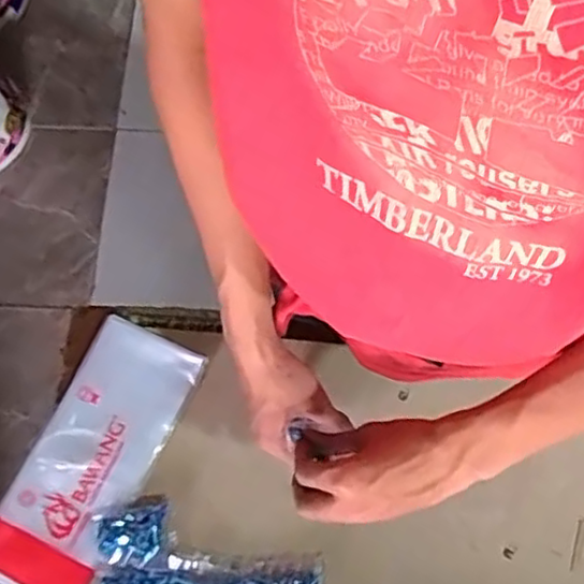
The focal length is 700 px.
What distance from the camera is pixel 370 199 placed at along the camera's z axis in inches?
13.72

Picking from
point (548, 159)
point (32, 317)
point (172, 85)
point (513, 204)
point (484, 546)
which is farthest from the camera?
point (32, 317)

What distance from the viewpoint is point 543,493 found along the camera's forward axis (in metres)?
0.619

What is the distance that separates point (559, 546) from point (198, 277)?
1238 mm

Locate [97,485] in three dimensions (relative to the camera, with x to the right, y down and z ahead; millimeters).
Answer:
(-176, 178, 681)

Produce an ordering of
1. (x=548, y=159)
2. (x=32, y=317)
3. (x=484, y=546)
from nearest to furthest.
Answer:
(x=548, y=159) → (x=484, y=546) → (x=32, y=317)

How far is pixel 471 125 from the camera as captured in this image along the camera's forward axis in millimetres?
275

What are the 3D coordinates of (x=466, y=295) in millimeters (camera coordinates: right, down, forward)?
(99, 2, 389)

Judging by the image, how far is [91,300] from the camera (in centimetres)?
157.4

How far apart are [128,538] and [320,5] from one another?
526mm

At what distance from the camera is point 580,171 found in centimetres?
26.5

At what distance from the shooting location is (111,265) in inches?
63.11

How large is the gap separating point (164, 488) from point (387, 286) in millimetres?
364

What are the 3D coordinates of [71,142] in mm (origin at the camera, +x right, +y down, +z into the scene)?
(-483, -336, 1646)

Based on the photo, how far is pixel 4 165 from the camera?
1.637 meters

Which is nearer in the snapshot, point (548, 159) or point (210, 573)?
point (548, 159)

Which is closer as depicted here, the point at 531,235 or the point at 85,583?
the point at 531,235

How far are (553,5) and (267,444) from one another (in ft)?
1.444

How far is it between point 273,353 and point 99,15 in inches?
56.86

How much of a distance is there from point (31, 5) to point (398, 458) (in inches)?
64.71

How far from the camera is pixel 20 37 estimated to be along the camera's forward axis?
1.714 meters

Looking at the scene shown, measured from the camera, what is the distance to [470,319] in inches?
15.88

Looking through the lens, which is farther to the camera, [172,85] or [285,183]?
[172,85]
